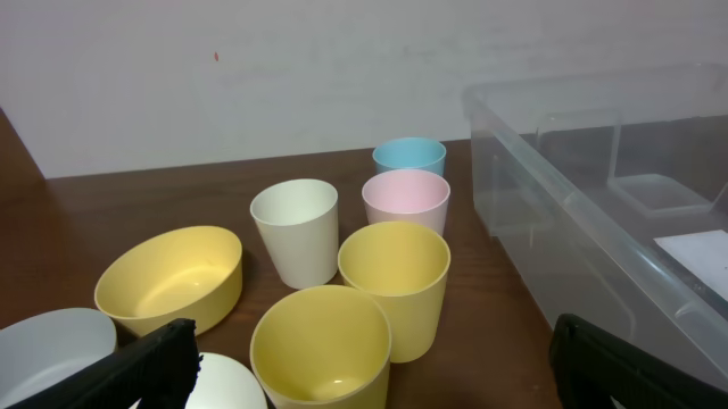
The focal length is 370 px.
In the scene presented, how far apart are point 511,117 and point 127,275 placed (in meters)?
0.41

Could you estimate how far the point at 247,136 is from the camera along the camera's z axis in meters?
0.60

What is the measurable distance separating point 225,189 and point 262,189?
0.188ft

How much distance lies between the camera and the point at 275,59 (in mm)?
537

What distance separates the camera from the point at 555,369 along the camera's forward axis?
0.309 feet

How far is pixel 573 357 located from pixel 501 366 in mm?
201

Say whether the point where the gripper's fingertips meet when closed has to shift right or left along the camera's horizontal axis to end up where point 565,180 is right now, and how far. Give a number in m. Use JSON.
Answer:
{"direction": "right", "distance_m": 0.119}

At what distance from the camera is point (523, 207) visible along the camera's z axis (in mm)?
301

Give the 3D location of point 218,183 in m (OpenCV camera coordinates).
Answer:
(-0.223, -0.033, 0.554)

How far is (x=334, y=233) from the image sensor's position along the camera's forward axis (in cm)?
33.0

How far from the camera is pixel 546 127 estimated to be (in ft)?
1.35

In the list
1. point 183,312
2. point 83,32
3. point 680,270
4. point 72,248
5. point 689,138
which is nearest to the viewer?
point 183,312

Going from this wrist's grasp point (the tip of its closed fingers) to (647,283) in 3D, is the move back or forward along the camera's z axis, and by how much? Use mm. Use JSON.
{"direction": "forward", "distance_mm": 55}

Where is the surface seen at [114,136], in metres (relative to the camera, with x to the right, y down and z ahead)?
(-0.410, -0.111, 0.594)

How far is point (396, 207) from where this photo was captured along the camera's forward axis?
0.36 meters

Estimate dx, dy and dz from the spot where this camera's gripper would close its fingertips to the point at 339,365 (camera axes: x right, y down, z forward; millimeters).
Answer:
(-18, 76, 158)

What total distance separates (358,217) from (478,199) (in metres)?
0.14

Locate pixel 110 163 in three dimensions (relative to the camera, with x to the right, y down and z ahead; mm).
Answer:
(-433, -72, 618)

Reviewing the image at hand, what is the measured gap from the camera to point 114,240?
0.45 m

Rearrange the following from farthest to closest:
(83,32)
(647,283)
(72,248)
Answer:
1. (83,32)
2. (72,248)
3. (647,283)

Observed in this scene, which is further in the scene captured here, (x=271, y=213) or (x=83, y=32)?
(x=83, y=32)

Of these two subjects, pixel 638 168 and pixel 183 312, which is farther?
pixel 638 168

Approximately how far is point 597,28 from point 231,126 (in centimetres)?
56.8

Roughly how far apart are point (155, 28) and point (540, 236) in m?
0.56

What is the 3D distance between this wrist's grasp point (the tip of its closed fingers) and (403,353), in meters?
0.19

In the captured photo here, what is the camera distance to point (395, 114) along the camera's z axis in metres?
0.59
